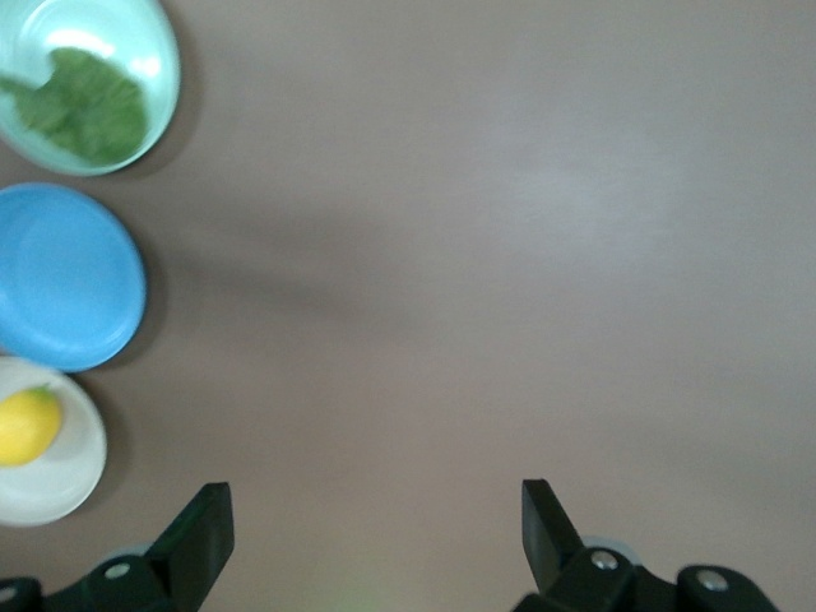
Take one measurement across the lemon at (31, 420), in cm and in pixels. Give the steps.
Physical size: about 7.9 cm
Endpoints: (31, 388), (31, 460)
Size in the image = 460 - 388 = 72 px
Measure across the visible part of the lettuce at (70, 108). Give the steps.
Physical size: about 9.5 cm
Endpoints: (50, 143), (101, 59)
Size in the image = sqrt((101 - 50)^2 + (143 - 59)^2) = 98 px
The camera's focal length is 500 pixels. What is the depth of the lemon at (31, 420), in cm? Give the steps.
Distance from the camera = focal length * physical size / size in the image = 500 * 7.9 / 72 = 54.9 cm
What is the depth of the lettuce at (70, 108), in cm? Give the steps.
Distance from the camera = focal length * physical size / size in the image = 500 * 9.5 / 98 = 48.5 cm
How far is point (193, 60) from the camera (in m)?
0.482
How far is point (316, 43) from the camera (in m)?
0.475
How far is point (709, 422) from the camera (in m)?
0.548
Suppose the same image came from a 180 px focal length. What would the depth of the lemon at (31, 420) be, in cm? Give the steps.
Distance from the camera = focal length * physical size / size in the image = 180 * 7.9 / 72 = 19.8 cm
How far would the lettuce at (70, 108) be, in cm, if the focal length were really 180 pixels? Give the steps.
Distance from the camera = focal length * physical size / size in the image = 180 * 9.5 / 98 = 17.4 cm
